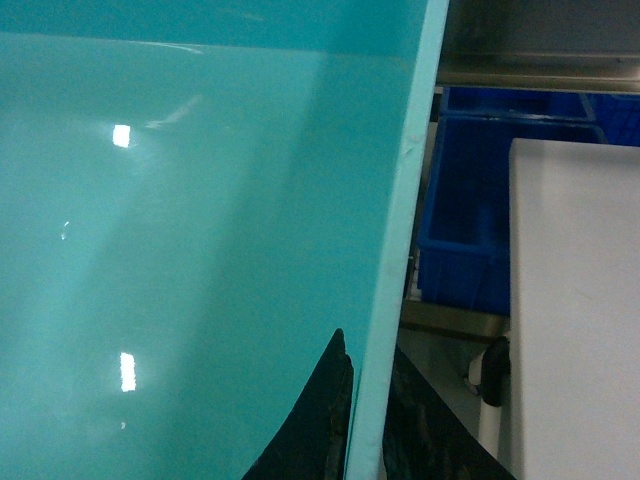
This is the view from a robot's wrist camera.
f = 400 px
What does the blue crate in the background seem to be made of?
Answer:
It looks like it is made of plastic.
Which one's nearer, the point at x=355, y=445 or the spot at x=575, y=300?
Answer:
point at x=355, y=445
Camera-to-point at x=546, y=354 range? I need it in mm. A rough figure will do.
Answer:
292
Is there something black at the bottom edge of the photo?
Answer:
Yes, there is.
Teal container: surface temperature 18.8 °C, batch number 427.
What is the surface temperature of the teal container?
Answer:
The teal container's surface temperature is 18.8 °C.
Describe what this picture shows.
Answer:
A close view of a large shiny teal container with a smooth rim fills the left side, with black gripper parts at the bottom, a pale grey surface on the right and a blue crate behind.
